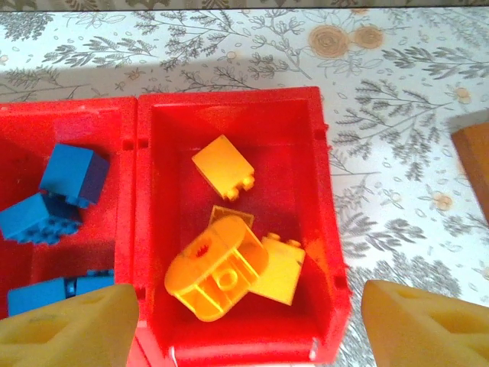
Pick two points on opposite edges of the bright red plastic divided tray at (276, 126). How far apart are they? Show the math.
Physical size ~ 11.7 cm
Opposite edges: (135, 233), (335, 224)
Size in the image = sqrt((335 - 135)**2 + (233 - 224)**2) = 200 px
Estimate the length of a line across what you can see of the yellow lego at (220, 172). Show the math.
Physical size ~ 3.2 cm
Opposite edges: (209, 182), (242, 156)
Size in the image = sqrt((242 - 209)**2 + (182 - 156)**2) = 42 px
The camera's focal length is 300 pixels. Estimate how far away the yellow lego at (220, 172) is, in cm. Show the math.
Depth = focal length * physical size / size in the image = 300 * 3.2 / 42 = 22.9 cm
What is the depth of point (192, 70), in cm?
28.8
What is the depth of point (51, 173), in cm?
22.6
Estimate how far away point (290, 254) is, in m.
0.21
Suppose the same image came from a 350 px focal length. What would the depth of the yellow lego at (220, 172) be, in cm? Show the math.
Depth = focal length * physical size / size in the image = 350 * 3.2 / 42 = 26.7 cm
